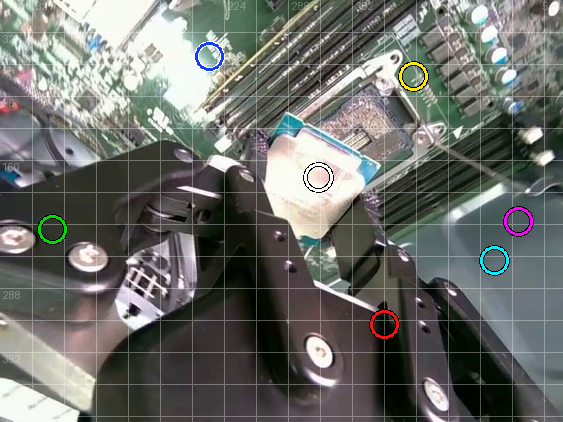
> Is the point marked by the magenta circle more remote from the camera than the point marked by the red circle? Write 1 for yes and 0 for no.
1
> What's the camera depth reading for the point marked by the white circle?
I'd estimate 0.142 m.
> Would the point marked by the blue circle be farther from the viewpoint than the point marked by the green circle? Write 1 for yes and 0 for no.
1
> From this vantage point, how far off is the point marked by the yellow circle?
The camera is 0.206 m from the point marked by the yellow circle.
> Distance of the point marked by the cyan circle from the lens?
It's 0.211 m away.
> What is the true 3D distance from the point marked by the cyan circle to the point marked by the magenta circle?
0.031 m
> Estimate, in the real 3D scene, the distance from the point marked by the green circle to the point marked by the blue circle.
Estimated: 0.170 m.
